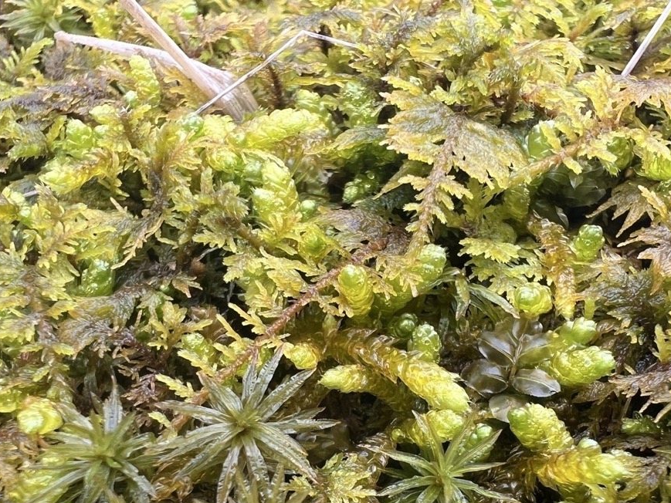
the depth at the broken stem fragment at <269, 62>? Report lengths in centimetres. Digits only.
7.5
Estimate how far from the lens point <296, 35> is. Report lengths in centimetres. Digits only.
7.6
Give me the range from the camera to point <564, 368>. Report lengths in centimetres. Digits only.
6.1
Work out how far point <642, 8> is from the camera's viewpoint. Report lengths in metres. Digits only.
0.075
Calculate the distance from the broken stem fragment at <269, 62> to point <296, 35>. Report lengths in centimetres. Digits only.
0.5
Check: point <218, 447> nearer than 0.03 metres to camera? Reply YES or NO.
NO
